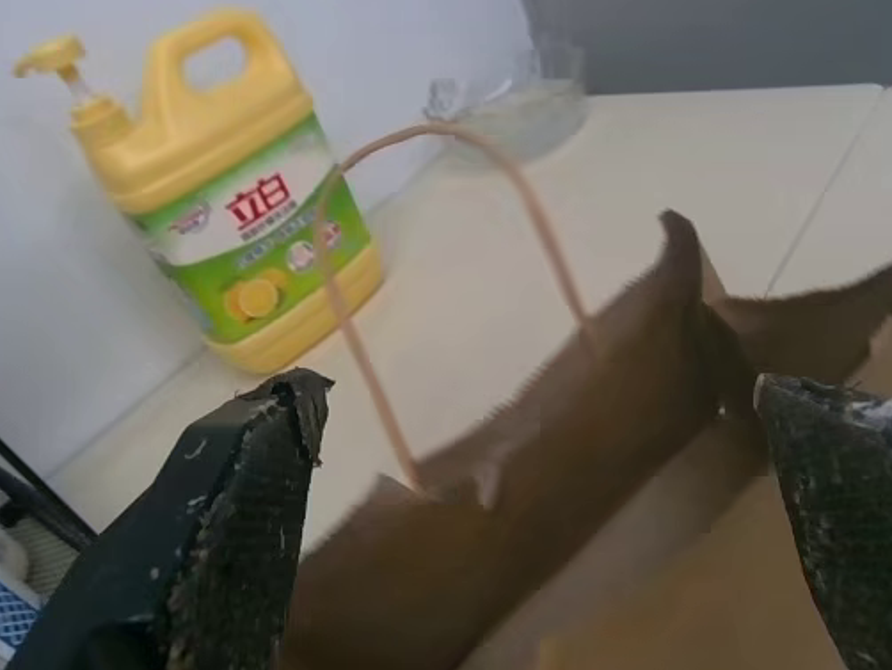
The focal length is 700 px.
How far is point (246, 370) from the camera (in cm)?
50.6
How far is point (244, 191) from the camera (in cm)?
44.7
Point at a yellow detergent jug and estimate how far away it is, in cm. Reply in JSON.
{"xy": [217, 169], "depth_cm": 43.1}
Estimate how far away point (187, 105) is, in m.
0.43
